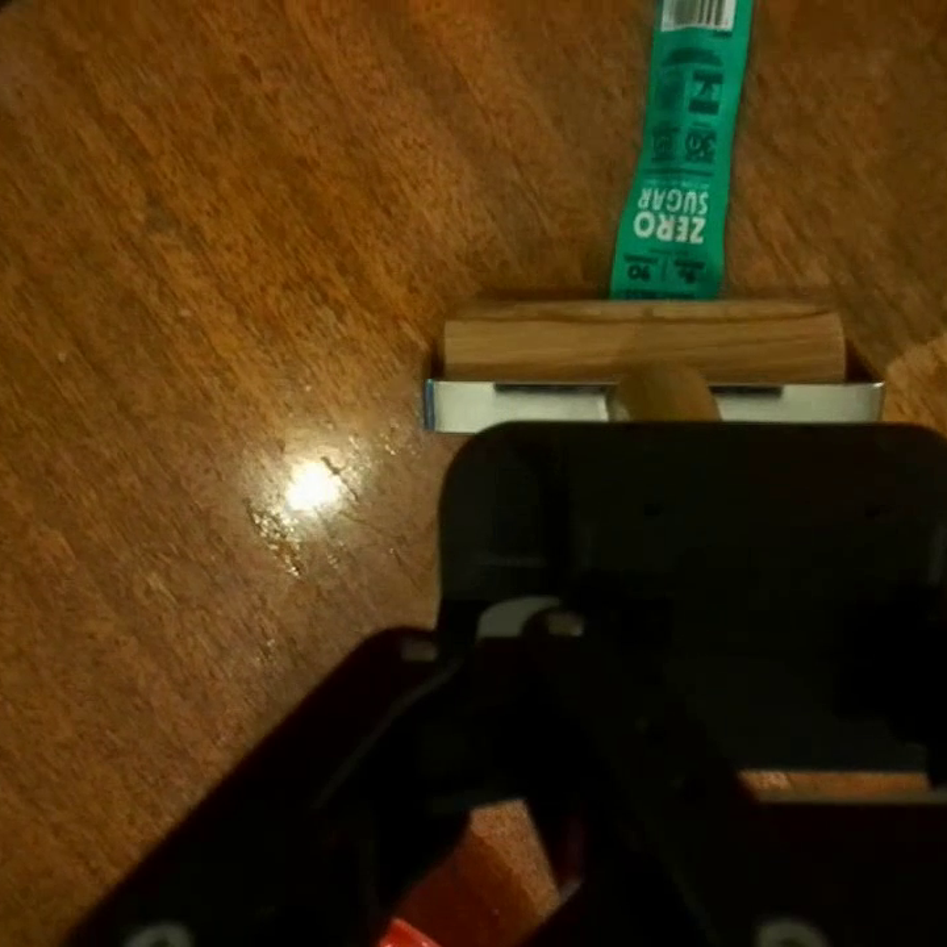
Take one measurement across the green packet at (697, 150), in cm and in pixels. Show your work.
Physical size ≈ 2.7 cm
Edge pixels: (642, 144), (730, 154)
Apparent size = √((730 - 642)² + (154 - 144)²) = 89 px
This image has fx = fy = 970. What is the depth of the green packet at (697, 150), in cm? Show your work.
Distance = focal length × physical size / apparent size = 970 × 2.7 / 89 = 29.4 cm
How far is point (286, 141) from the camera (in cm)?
30.6
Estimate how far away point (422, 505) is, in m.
0.323
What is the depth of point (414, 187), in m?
0.308
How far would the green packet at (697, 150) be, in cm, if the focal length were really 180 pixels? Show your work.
Distance = focal length × physical size / apparent size = 180 × 2.7 / 89 = 5.5 cm
